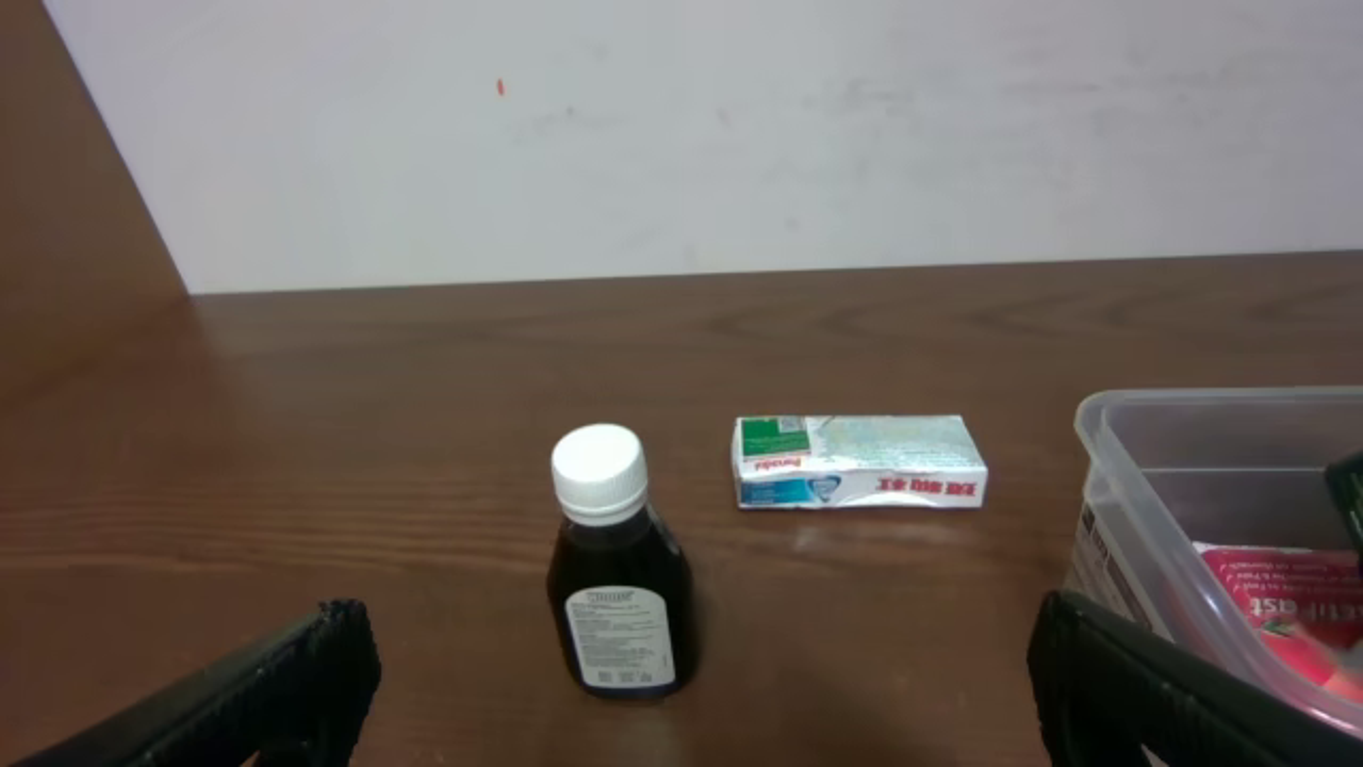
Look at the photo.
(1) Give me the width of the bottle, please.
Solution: 4.7 centimetres
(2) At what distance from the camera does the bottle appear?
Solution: 23.1 centimetres
